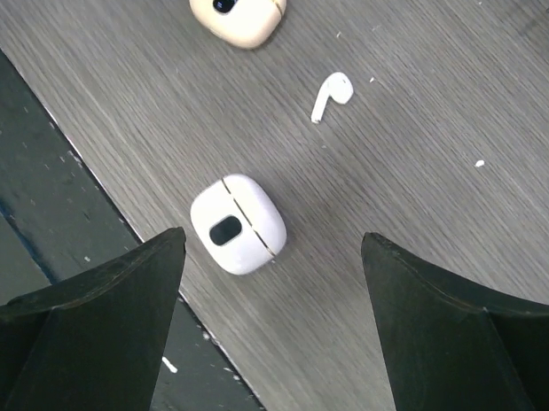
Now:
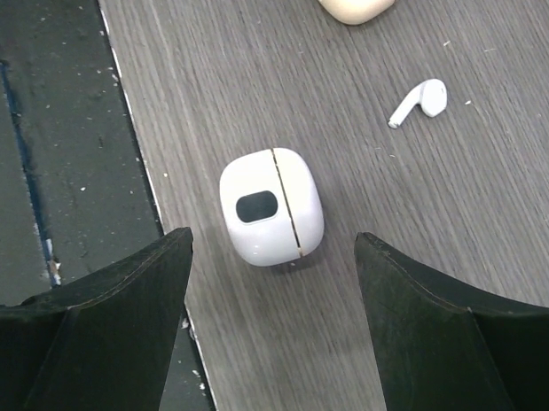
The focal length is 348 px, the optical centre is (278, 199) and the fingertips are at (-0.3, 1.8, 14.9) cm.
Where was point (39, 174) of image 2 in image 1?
[48, 259]
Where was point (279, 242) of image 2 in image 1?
[252, 251]
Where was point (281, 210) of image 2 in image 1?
[245, 226]
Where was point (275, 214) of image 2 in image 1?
[241, 231]
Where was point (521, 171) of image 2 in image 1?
[431, 123]
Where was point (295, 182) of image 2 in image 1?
[249, 201]
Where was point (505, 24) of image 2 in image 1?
[382, 0]
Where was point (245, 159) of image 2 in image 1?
[204, 195]
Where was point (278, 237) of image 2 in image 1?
[250, 248]
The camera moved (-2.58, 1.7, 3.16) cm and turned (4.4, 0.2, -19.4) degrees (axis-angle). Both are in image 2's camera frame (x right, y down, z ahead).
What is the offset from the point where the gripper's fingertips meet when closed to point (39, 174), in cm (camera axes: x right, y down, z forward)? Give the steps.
Same point in image 1: (48, 259)
Lens distortion: small
Corrected for the turn = (48, 259) rotated by (-4.4, -0.2, 19.4) degrees = (33, 205)
Parallax in y = 205 - 174 = 31 px
Pixels from centre = 205 - 199 = 6 px
Depth = (focal length · move down - pixels from centre · move ahead) / parallax = (348 · 1.7 - 6 · 3.16) / 31 = (591.6 - 18.96) / 31 = 572.64 / 31 = 18.5 cm
Right of the camera = (x - centre x) · depth / focal length = (39 - 278) · 18.5 / 348 = -12.7 cm
Down from the camera = (y - centre y) · depth / focal length = (174 - 199) · 18.5 / 348 = -1.3 cm
From the fingertips = (right, down, depth) - fingertips = (-12.7, -1.3, 18.5) - (-0.3, 1.8, 14.9) = (-12.4, -3.1, 3.6) cm
Is that point where the fingertips would close? no
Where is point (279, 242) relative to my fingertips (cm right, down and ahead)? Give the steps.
Same point in image 1: (252, 251)
Lens distortion: small
Corrected for the turn = (252, 251) rotated by (-4.4, -0.2, 19.4) degrees = (230, 266)
Parallax in x = 230 - 279 = -49 px
Pixels from centre = 230 - 278 = -48 px
Depth = (focal length · move right - pixels from centre · move ahead) / parallax = (348 · (-2.58) - (-48) · 3.16) / (-49) = (-897.84 - (-151.68)) / (-49) = -746.16 / (-49) = 15.2 cm
Right of the camera = (x - centre x) · depth / focal length = (279 - 278) · 15.2 / 348 = 0.0 cm
Down from the camera = (y - centre y) · depth / focal length = (242 - 199) · 15.2 / 348 = 1.9 cm
From the fingertips = (right, down, depth) - fingertips = (0.0, 1.9, 15.2) - (-0.3, 1.8, 14.9) = (0.3, 0.1, 0.3) cm
Is that point where the fingertips would close? yes
